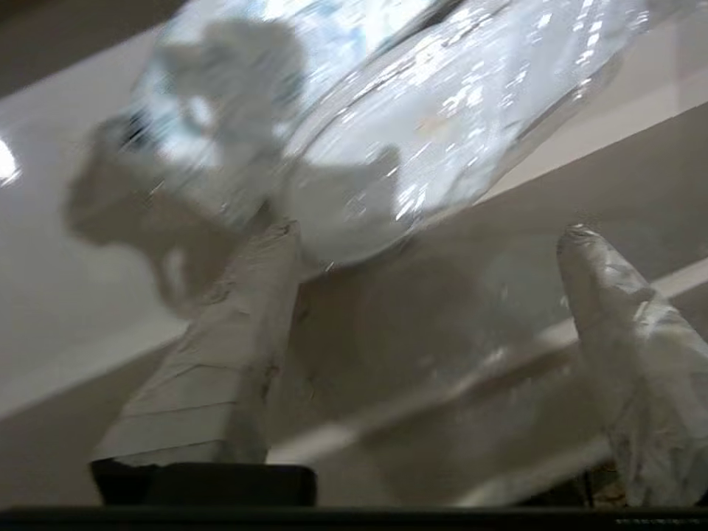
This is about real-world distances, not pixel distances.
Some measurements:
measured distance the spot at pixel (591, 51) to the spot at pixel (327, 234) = 19.1 centimetres.
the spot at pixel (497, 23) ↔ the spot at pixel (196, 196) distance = 19.0 centimetres.
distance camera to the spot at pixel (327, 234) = 29.0 centimetres.
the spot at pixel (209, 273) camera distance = 34.8 centimetres.
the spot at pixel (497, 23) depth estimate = 24.7 centimetres.
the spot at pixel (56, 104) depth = 28.1 centimetres.
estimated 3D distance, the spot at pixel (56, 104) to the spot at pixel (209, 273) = 13.4 centimetres.
